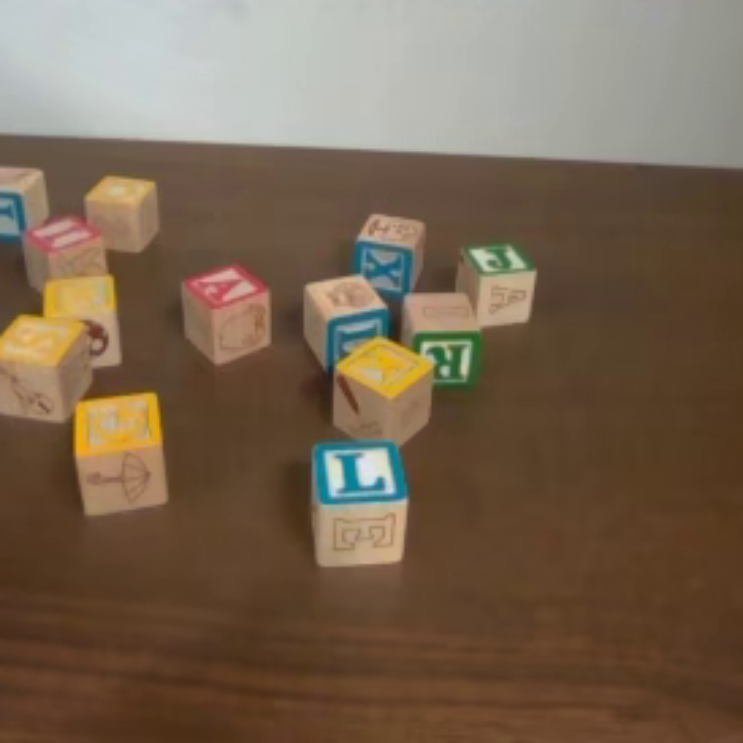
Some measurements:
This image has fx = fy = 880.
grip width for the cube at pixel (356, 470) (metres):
0.03
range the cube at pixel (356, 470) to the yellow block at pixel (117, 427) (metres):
0.09
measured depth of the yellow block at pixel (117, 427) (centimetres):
32
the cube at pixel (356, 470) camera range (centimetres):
31
